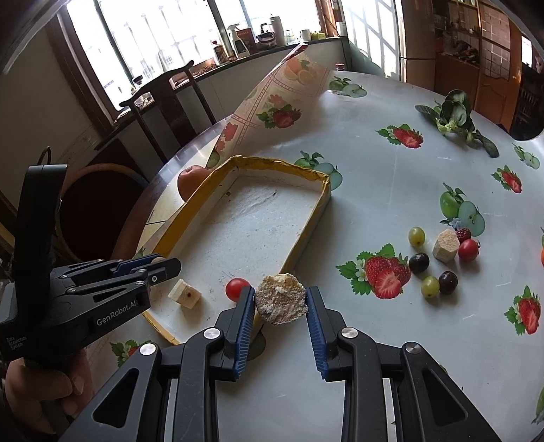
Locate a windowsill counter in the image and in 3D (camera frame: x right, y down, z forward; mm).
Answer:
(259, 54), at (-90, -1074, 1091)

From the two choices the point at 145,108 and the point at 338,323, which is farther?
the point at 145,108

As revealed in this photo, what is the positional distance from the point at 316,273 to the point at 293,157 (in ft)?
0.727

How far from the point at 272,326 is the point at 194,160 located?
52.2cm

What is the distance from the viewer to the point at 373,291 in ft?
0.737

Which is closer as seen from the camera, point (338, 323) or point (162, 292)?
point (338, 323)

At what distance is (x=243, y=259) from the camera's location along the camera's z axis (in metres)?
0.295

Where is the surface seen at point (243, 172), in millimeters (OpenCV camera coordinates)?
(-53, -89, 393)

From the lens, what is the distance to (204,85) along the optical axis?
3.514 feet

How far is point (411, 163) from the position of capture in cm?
30.0

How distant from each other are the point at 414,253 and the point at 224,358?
0.267 metres

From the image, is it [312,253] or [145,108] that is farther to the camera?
[145,108]

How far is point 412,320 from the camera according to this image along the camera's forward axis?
0.613ft

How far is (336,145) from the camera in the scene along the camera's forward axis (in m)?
0.362

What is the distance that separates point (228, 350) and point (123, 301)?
8.3cm

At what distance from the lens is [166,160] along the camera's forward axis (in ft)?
3.729

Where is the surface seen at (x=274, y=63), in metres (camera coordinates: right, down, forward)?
(0.005, -1.060, 1.172)

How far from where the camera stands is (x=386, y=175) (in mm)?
308
